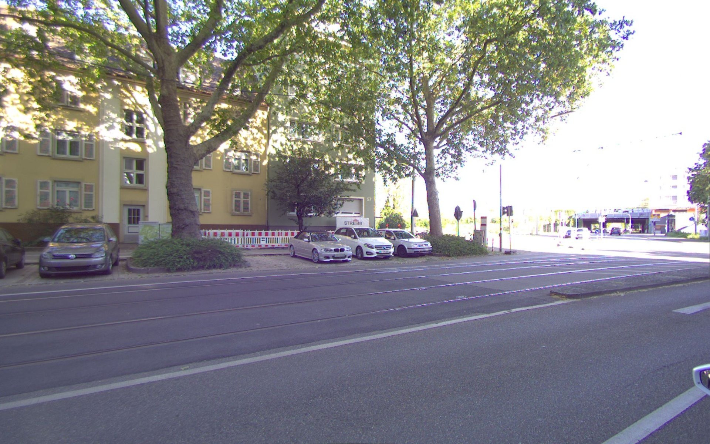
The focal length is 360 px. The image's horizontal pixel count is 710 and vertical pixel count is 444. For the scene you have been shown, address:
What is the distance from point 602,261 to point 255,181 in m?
22.3

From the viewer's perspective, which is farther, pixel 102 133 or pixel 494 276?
pixel 102 133

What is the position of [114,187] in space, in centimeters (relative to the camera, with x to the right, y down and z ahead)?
(-1508, -223, 2261)

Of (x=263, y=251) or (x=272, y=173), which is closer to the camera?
(x=263, y=251)

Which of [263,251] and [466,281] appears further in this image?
[263,251]

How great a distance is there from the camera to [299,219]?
26961mm

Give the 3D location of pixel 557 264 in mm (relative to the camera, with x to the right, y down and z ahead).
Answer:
(7520, 1429, 13683)

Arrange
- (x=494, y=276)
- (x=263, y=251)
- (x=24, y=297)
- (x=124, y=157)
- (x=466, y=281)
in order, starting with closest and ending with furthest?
1. (x=24, y=297)
2. (x=466, y=281)
3. (x=494, y=276)
4. (x=263, y=251)
5. (x=124, y=157)

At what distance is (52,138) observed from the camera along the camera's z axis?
21152 mm

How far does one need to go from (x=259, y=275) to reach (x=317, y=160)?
17243 millimetres

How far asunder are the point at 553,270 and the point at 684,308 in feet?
17.1

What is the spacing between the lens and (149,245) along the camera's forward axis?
13.5 m

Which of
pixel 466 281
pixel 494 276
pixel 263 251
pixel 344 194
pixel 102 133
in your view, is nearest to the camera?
pixel 466 281

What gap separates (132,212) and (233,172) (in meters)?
6.94

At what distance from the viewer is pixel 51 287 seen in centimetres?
826

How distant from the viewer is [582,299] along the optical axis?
730cm

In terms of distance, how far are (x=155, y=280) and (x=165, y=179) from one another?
19.2ft

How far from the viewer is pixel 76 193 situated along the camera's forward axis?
21.9 m

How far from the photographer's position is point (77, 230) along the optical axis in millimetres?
11698

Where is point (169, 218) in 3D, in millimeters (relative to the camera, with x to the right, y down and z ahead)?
(-7321, -240, 14193)

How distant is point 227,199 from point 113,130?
26.0ft

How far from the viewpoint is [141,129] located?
925 inches

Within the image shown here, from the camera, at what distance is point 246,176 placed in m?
27.2
